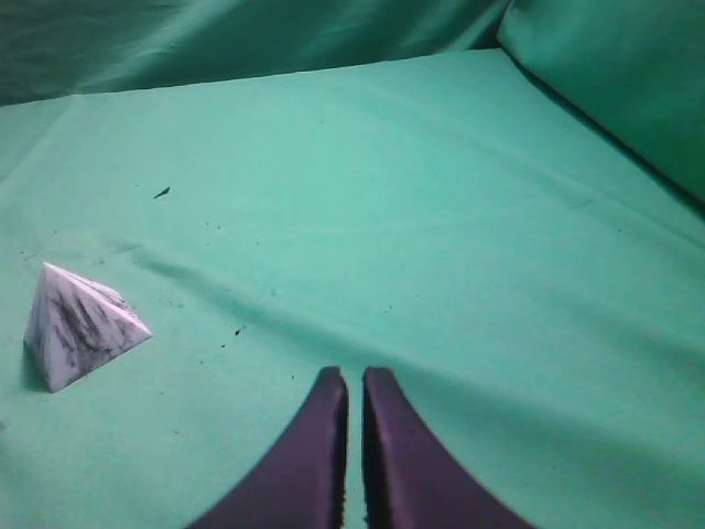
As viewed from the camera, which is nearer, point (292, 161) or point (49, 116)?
point (292, 161)

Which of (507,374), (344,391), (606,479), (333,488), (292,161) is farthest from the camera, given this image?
(292,161)

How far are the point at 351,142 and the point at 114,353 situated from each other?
0.248 metres

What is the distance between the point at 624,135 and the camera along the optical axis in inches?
14.82

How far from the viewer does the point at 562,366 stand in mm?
255

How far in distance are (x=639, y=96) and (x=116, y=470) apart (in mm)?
371

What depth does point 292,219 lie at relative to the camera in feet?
1.258

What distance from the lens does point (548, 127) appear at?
42.4cm

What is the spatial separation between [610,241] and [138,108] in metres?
0.488

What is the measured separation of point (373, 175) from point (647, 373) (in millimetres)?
230

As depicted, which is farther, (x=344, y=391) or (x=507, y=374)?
(x=507, y=374)

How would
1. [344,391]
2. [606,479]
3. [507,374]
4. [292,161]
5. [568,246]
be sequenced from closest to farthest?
[344,391]
[606,479]
[507,374]
[568,246]
[292,161]

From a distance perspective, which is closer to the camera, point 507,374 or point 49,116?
point 507,374

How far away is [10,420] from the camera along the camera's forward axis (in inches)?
10.98

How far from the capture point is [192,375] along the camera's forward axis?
28.6 cm

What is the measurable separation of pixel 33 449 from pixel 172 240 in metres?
0.161

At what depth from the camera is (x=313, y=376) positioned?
275 millimetres

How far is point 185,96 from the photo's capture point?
59.3 cm

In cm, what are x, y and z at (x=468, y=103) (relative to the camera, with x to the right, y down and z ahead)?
(10.0, -12.5, 47.8)

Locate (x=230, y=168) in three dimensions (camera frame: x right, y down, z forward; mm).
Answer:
(-104, -64, 454)

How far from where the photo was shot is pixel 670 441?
0.219 metres

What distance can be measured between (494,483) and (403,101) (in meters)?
0.363

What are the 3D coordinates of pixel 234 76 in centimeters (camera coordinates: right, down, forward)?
(-13.7, -19.1, 61.7)
